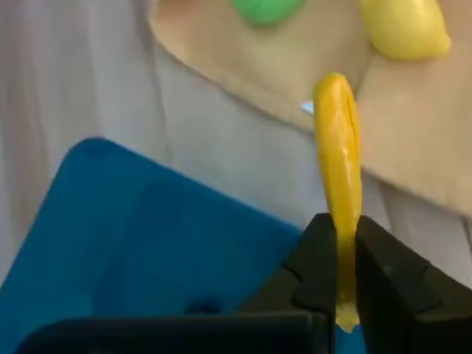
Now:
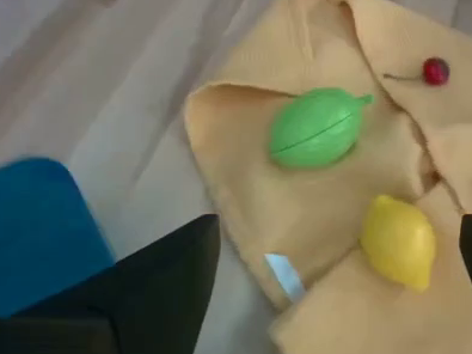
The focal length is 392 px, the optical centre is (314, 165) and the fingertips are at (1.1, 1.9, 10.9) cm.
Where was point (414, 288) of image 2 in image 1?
[440, 53]
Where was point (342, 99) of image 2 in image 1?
out of view
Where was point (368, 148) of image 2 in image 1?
out of view
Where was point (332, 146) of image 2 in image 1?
out of view
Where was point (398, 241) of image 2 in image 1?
[402, 20]
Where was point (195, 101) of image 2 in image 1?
[157, 22]
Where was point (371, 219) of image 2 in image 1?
[367, 17]
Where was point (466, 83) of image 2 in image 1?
out of view
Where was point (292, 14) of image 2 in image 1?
out of view
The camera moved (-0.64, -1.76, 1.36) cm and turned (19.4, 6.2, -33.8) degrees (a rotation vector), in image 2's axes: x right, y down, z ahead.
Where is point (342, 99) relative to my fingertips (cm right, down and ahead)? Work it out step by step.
Same point in image 1: out of view, so can't triangulate
Depth by eye ≈ 25.7 cm
Right of the camera = (x - centre x) · depth / focal length = (342 - 314) · 25.7 / 392 = 1.8 cm
Down from the camera = (y - centre y) · depth / focal length = (99 - 165) · 25.7 / 392 = -4.3 cm
Offset = (right, down, depth) - fingertips = (1.8, -4.3, 25.7) - (1.1, 1.9, 10.9) = (0.7, -6.2, 14.8) cm
Between the fingers? no
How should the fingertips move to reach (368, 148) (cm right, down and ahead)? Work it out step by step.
Same point in image 1: out of view, so can't triangulate
Depth by eye ≈ 27.8 cm
Right of the camera = (x - centre x) · depth / focal length = (368 - 314) · 27.8 / 392 = 3.8 cm
Down from the camera = (y - centre y) · depth / focal length = (148 - 165) · 27.8 / 392 = -1.2 cm
Offset = (right, down, depth) - fingertips = (3.8, -1.2, 27.8) - (1.1, 1.9, 10.9) = (2.7, -3.1, 16.9) cm
Between the fingers? no
